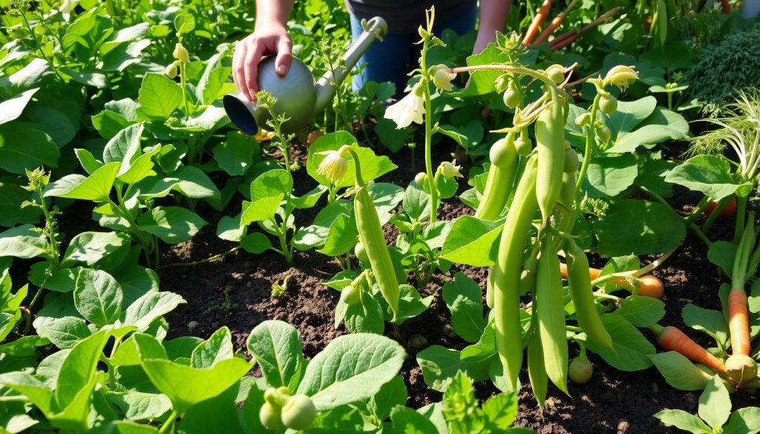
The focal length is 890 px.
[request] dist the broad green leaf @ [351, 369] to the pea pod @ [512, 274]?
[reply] 4.6 in
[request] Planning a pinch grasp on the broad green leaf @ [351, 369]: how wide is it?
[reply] 1.6 in
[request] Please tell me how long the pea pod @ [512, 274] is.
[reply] 5.7 in
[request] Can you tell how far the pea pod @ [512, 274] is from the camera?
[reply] 22.3 in
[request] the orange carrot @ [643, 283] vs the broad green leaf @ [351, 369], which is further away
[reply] The orange carrot
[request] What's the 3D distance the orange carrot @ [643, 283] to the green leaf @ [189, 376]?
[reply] 15.1 in
